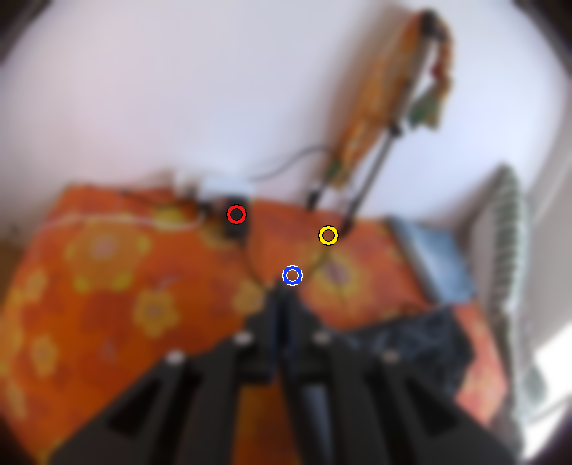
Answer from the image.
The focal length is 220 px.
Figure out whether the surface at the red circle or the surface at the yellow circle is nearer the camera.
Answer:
The surface at the red circle
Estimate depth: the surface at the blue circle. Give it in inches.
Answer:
About 13.5in
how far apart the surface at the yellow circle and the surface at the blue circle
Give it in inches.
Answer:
About 5.7in
